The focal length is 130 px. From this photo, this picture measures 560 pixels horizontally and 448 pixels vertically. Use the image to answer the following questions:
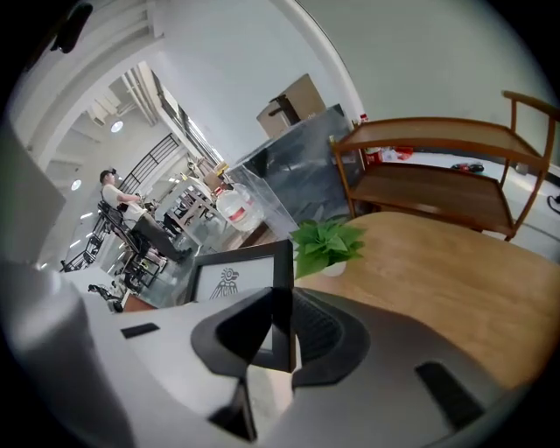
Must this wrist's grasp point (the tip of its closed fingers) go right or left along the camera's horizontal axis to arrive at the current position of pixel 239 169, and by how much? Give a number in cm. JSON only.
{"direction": "left", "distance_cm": 14.6}

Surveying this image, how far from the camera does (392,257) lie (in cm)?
29.7

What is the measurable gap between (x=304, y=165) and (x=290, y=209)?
6.12 inches

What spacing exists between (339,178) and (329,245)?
15.55 inches

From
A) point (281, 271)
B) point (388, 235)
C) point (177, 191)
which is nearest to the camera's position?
point (281, 271)

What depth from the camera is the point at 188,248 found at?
1987 mm

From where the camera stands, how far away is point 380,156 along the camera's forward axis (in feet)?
1.880

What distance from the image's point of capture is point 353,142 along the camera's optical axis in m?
0.369

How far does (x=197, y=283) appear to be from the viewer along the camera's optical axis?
0.485 ft

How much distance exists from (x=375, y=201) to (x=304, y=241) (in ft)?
1.214

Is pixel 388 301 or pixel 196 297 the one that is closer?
pixel 196 297

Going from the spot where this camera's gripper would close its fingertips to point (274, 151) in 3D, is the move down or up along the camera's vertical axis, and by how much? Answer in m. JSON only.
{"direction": "up", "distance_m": 0.255}

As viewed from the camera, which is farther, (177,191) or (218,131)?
(218,131)

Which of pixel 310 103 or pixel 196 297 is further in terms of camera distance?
pixel 310 103

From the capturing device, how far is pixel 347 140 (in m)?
0.417

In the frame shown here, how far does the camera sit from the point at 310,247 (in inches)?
10.48

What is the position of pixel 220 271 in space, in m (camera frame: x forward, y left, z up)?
(0.145, 0.074, -0.059)

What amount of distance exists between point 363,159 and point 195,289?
82.2cm

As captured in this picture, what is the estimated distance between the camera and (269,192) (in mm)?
407

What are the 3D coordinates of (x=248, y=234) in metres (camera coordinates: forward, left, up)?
(1.370, 0.369, -0.133)

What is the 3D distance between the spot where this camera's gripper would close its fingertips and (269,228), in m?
1.346

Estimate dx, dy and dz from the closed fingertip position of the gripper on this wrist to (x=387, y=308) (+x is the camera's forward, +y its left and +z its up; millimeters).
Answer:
(124, -252, -149)

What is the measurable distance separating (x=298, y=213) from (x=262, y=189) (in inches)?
5.95

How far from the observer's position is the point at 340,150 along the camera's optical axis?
417 millimetres

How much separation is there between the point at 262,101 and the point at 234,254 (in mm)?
1062

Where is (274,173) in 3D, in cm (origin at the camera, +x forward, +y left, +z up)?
(37.0, 2.5, 14.1)

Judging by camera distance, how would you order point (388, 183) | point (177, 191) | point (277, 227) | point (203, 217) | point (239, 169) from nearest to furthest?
point (239, 169)
point (388, 183)
point (277, 227)
point (177, 191)
point (203, 217)
